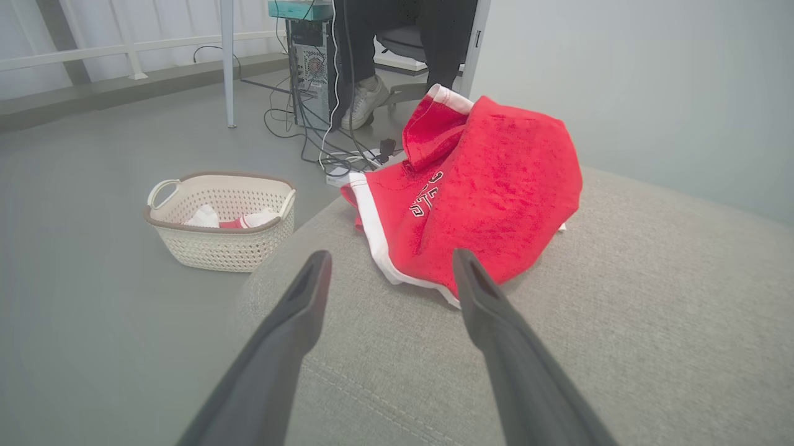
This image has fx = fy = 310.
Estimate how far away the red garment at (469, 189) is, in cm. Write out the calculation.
Actual size ≈ 18.8 cm
Endpoints: (387, 277), (541, 113)
Size in the image = √((541 − 387)² + (277 − 113)²) = 225 px
Distance = focal length × actual size ÷ size in the image = 310 × 18.8 ÷ 225 = 25.9 cm
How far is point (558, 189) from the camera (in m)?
0.232
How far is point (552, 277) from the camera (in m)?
0.259
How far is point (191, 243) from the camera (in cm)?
67.9
